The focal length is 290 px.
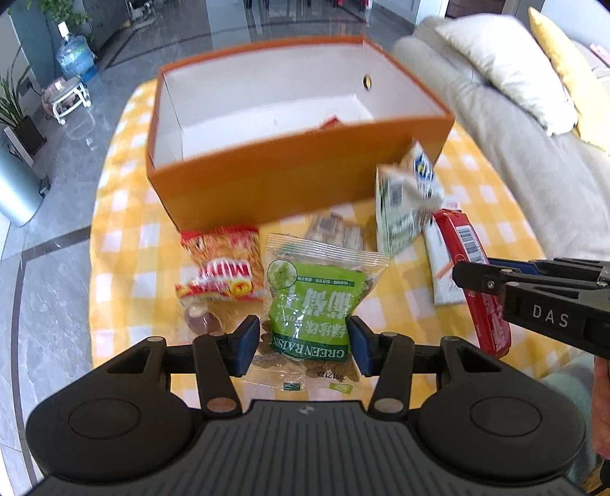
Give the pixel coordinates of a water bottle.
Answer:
[74, 57]

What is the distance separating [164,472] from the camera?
0.118 ft

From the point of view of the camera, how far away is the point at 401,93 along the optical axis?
11.87 inches

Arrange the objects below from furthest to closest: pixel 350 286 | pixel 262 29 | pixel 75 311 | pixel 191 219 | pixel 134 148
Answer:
1. pixel 262 29
2. pixel 75 311
3. pixel 134 148
4. pixel 191 219
5. pixel 350 286

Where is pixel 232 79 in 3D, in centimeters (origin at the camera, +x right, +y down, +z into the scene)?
(-10.2, -24.0, 32.4)

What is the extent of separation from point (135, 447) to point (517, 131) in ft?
2.293

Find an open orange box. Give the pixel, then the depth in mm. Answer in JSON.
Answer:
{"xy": [290, 172], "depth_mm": 238}

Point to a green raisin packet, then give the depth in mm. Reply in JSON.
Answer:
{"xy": [310, 305], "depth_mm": 138}

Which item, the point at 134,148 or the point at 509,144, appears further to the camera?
the point at 509,144

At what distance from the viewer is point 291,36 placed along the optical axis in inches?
56.10

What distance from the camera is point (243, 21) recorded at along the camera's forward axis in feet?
5.295

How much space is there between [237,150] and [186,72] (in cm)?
20.9

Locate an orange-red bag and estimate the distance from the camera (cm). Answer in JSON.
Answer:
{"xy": [220, 263], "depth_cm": 22.2}

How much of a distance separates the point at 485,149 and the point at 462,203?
29.6cm

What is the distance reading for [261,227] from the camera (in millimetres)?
296

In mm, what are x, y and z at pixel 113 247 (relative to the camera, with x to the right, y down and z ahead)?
(-230, -10, 280)

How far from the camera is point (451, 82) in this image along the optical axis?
54.5cm

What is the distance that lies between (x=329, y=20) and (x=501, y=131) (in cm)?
194.5

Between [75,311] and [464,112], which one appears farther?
[75,311]

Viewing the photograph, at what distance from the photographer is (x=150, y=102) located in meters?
0.411

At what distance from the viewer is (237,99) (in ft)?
1.170
